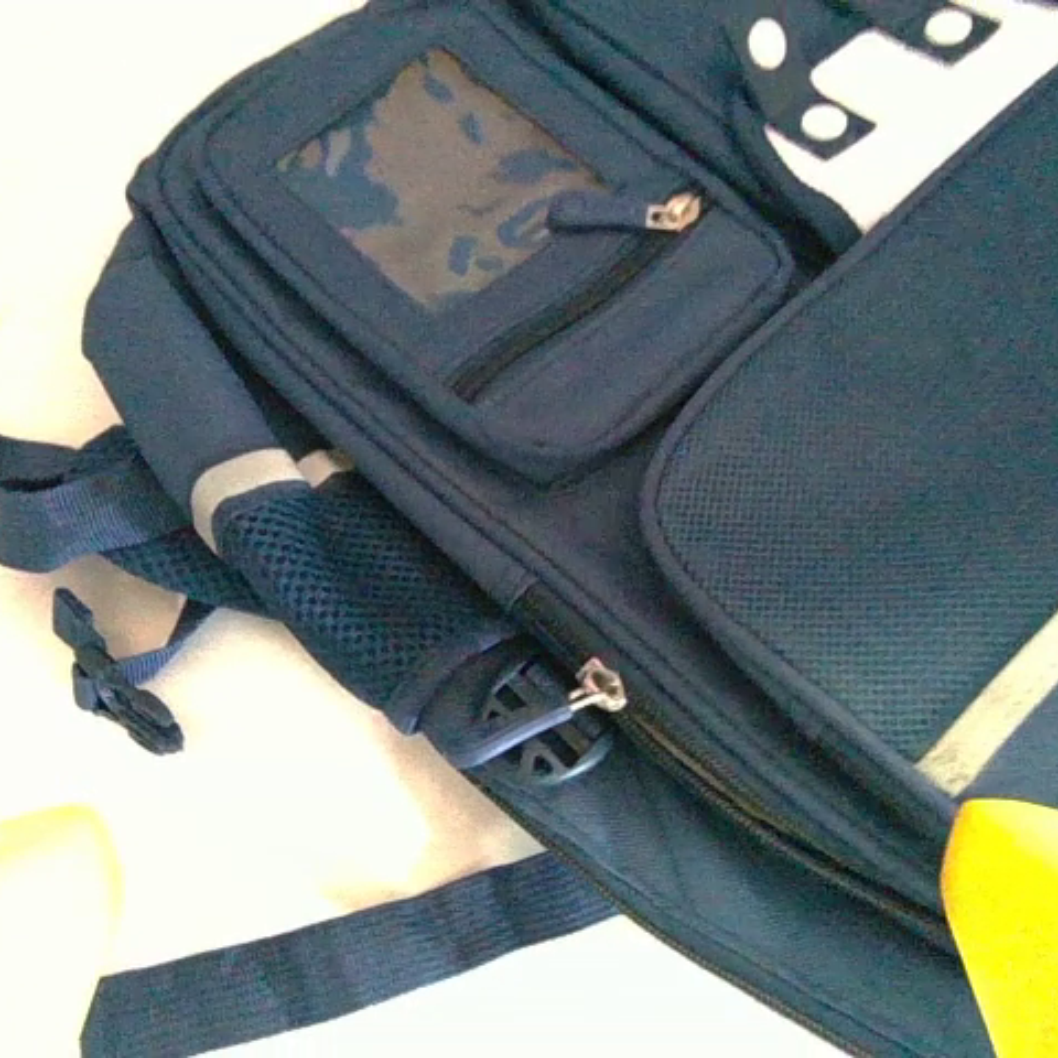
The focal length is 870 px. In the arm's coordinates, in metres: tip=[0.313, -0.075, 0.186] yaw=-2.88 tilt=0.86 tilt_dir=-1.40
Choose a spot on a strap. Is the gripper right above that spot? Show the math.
Strap: pixel (338, 973)
Going straight down, the gripper lands at: (467, 880)
Error right in the picture ≈ -0.035 m
Error up in the picture ≈ -0.024 m
Picture right, in the arm's axes = (cos(yaw), sin(yaw)) = (cos(-2.88), sin(-2.88)) = (-0.966, -0.259)
Picture up, in the arm's axes = (-sin(yaw), cos(yaw)) = (0.259, -0.966)
Move = error right × picture right + error up × picture up = -0.035 × (-0.966, -0.259) + (-0.024) × (0.259, -0.966) = (0.028, 0.032) m
Target = tip + move = (0.313, -0.075) + (0.028, 0.032) = (0.341, -0.043) m
Distance to move = √(0.028² + 0.032²) = 0.043 m
Lined up (within 0.02 m)? 0.043 ≥ 0.02, so no
